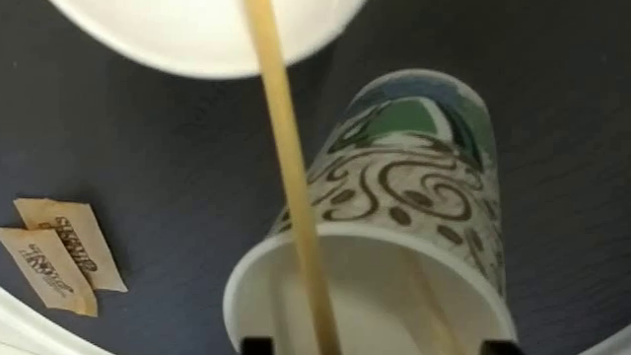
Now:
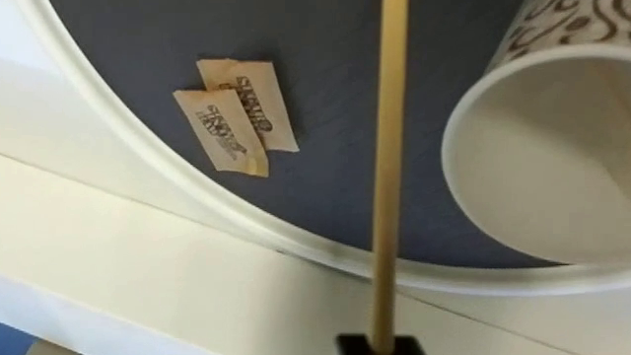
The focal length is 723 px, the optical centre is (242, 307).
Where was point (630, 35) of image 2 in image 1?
[391, 211]
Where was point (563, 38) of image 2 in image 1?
[327, 213]
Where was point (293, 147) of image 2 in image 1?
[121, 287]
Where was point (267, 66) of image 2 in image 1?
[85, 208]
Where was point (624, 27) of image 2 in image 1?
[386, 202]
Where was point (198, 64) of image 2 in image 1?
[16, 203]
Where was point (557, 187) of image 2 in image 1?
[357, 349]
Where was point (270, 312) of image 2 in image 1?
out of view
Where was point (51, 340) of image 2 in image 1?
out of view
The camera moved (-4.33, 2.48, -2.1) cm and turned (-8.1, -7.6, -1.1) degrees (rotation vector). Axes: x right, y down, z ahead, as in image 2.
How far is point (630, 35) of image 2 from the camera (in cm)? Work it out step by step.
Match in image 1: (391, 211)
Lens distortion: small
With the camera's turn undone = (391, 211) rotated by (8.1, 7.6, 1.1) degrees = (504, 102)
Shift in x = 504 - 630 = -126 px
Pixels from centre = 504 - 242 = 262 px
Depth = (focal length · move right - pixels from centre · move ahead) / shift = (723 · (-4.33) - 262 · (-2.1)) / (-126) = (-3130.59 - (-550.2)) / (-126) = -2580.39 / (-126) = 20.5 cm
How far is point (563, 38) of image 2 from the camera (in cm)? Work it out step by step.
Match in image 1: (327, 213)
Lens distortion: small
With the camera's turn undone = (327, 213) rotated by (8.1, 7.6, 1.1) degrees = (433, 105)
Shift in x = 433 - 563 = -130 px
Pixels from centre = 433 - 242 = 191 px
Depth = (focal length · move right - pixels from centre · move ahead) / shift = (723 · (-4.33) - 191 · (-2.1)) / (-130) = (-3130.59 - (-401.1)) / (-130) = -2729.49 / (-130) = 21.0 cm
